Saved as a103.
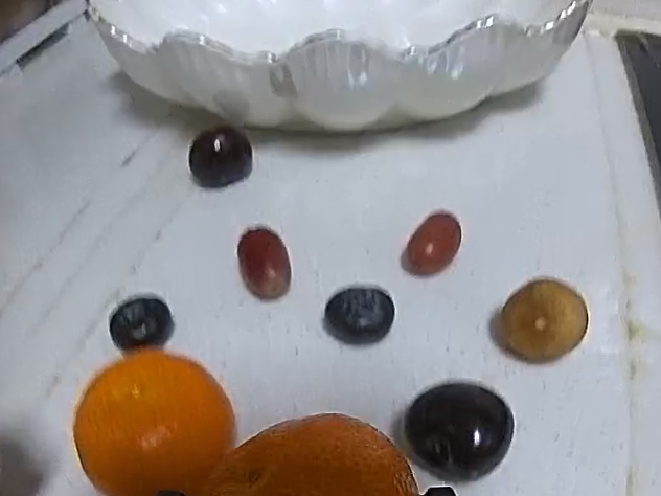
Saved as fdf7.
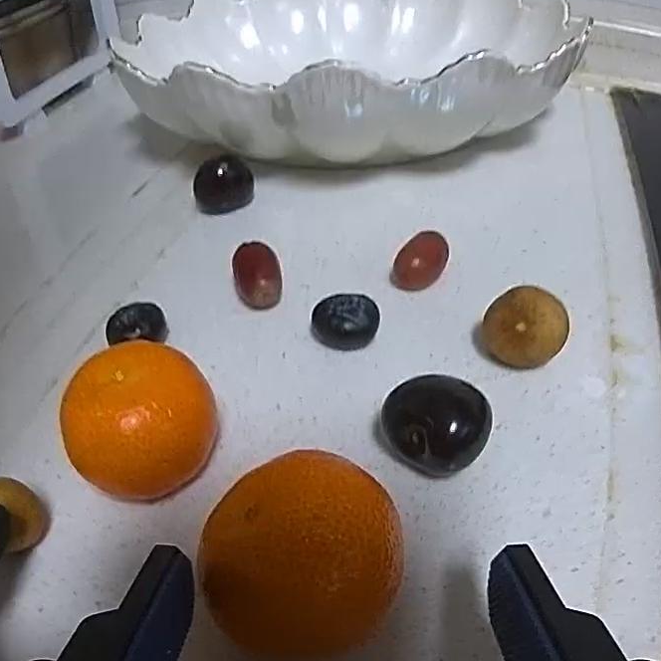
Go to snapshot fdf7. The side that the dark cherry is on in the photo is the right.
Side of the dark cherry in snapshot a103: left.
